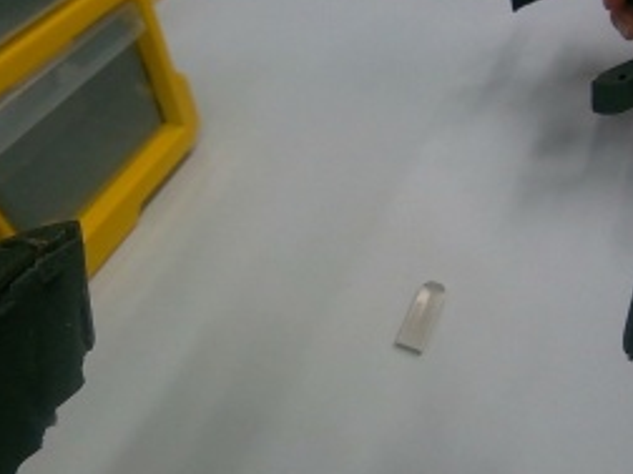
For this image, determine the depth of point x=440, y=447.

22 centimeters

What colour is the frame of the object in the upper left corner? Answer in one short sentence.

The frame is yellow.

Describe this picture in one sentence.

A small silvery, rounded-end object lies on a plain pale surface, with a yellow-framed unit with clear panels at the upper left and dark gripper parts at the edges.

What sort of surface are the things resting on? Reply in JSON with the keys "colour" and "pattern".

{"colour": "white or pale grey", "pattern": "plain"}

